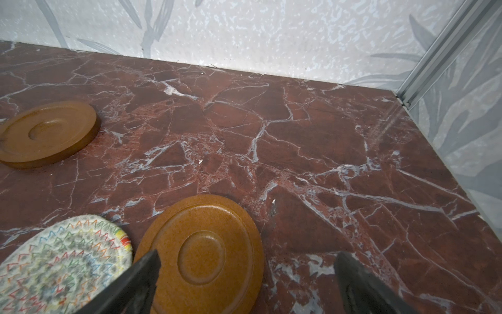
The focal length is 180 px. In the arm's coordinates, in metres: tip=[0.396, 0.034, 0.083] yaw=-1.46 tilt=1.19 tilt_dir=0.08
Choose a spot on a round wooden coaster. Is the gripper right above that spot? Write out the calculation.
Round wooden coaster: at (203, 236)
Spot straight below the gripper: (237, 282)
Error right in the image ≈ -0.032 m
Error up in the image ≈ 0.035 m
Image right, in the arm's axes = (cos(yaw), sin(yaw)) = (cos(-1.46), sin(-1.46)) = (0.111, -0.994)
Image up, in the arm's axes = (-sin(yaw), cos(yaw)) = (0.994, 0.111)
Move = error right · image right + error up · image up = -0.032 · (0.111, -0.994) + 0.035 · (0.994, 0.111) = (0.031, 0.036) m
Goal = tip + move = (0.396, 0.034) + (0.031, 0.036) = (0.427, 0.070) m
Length of the move = √(0.031² + 0.036²) = 0.048 m
Lined up (within 0.02 m)? 0.048 ≥ 0.02, so no
